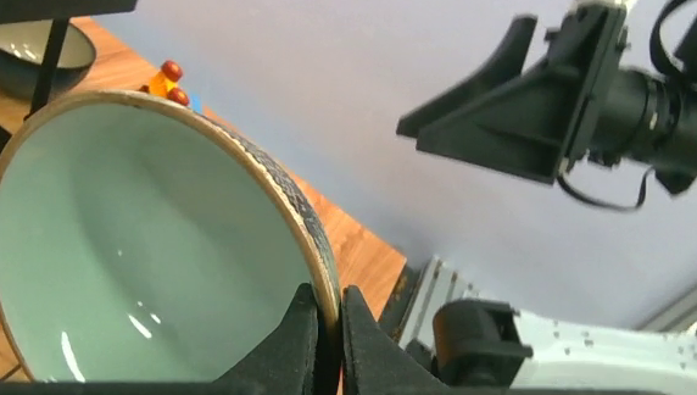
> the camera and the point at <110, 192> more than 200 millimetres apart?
No.
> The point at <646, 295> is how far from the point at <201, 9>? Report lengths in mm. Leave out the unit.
764
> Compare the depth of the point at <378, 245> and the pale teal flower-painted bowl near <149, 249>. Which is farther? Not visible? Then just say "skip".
point at <378, 245>
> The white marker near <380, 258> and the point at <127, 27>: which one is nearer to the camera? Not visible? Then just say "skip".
skip
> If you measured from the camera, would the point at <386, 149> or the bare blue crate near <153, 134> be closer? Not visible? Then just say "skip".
skip
